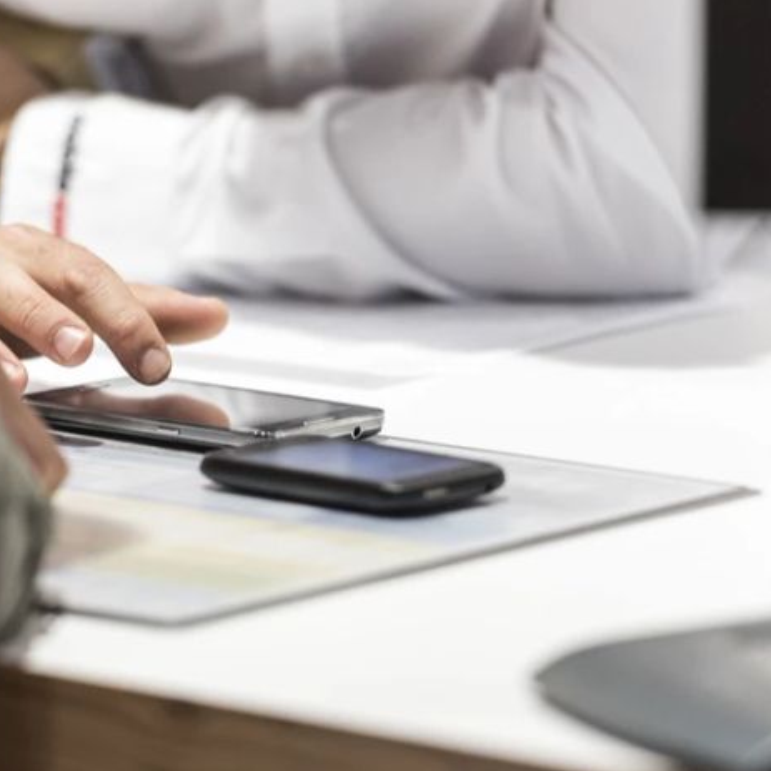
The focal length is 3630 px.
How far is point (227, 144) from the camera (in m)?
1.871
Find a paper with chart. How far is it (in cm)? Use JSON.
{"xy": [300, 548], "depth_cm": 120.0}
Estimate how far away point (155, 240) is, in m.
1.878
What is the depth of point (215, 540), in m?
1.211
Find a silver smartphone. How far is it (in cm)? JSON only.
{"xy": [197, 412], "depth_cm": 139.4}
